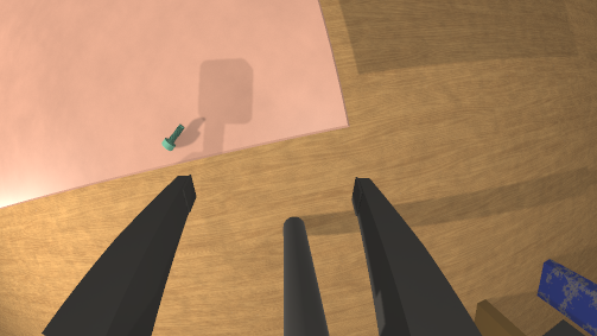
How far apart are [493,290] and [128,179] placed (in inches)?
82.17

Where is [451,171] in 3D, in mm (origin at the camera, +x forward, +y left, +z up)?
(1143, -712, -20)

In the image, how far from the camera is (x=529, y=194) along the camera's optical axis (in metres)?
1.197

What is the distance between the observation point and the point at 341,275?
3.863ft

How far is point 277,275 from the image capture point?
1161 mm

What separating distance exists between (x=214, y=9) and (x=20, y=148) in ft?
0.923

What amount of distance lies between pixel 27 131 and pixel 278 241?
3.365ft

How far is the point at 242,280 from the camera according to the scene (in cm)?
115.6

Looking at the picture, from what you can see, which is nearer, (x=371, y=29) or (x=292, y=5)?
(x=292, y=5)

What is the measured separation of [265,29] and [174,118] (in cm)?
10.8

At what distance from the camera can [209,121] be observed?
21.7 cm

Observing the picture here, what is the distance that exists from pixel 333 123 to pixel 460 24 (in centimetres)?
131.1

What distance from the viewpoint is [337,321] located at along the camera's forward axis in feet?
3.986

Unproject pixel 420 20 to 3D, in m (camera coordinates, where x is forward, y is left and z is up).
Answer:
(1.043, -0.565, 0.663)

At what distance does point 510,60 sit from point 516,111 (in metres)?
0.282

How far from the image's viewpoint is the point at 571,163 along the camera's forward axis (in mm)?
1201

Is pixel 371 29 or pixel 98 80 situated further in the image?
pixel 371 29

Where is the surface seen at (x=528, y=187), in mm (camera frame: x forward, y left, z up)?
(1191, -1326, -126)

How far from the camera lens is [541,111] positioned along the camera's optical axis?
3.732 feet

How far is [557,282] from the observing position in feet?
3.707
